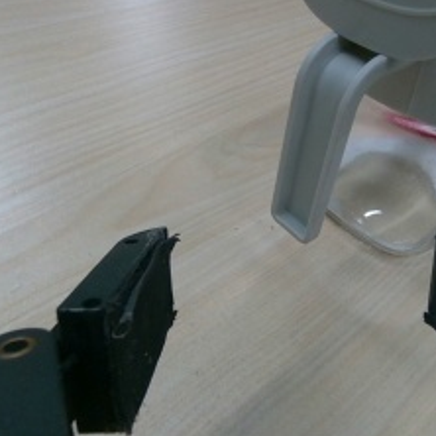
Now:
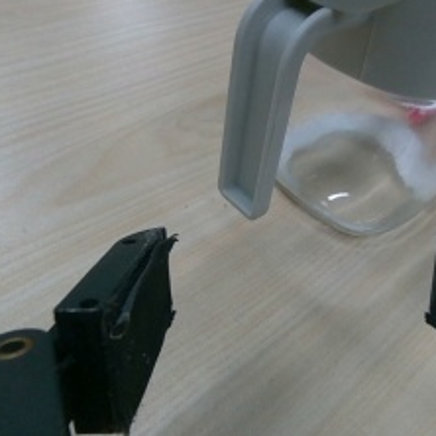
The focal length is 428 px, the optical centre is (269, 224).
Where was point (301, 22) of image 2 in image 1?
[360, 68]
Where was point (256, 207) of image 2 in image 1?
[309, 231]
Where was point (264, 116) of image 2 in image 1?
[321, 150]
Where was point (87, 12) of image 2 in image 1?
[127, 41]
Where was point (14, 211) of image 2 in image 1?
[79, 235]
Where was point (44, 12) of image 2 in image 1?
[87, 42]
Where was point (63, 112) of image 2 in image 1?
[115, 140]
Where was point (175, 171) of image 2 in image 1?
[223, 195]
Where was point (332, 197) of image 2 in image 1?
[368, 214]
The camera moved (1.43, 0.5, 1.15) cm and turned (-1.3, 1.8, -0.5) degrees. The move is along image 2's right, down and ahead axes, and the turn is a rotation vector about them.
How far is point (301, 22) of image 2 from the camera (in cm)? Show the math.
In image 1: (360, 68)
Lens distortion: small
With the camera's turn undone = (360, 68) rotated by (1.3, -1.8, 0.5) degrees = (348, 59)
Disparity in x = 348 - 301 = 47 px
Pixels from centre = 348 - 269 = 79 px
Depth = (focal length * move right - pixels from centre * move ahead) / disparity = (428 * 1.43 - 79 * 1.15) / 47 = (612.04 - 90.85) / 47 = 521.19 / 47 = 11.1 cm
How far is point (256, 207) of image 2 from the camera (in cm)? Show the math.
In image 1: (309, 231)
Lens distortion: small
With the camera's turn undone = (309, 231) rotated by (1.3, -1.8, 0.5) degrees = (295, 222)
Disparity in x = 295 - 256 = 39 px
Pixels from centre = 295 - 269 = 26 px
Depth = (focal length * move right - pixels from centre * move ahead) / disparity = (428 * 1.43 - 26 * 1.15) / 39 = (612.04 - 29.9) / 39 = 582.14 / 39 = 14.9 cm
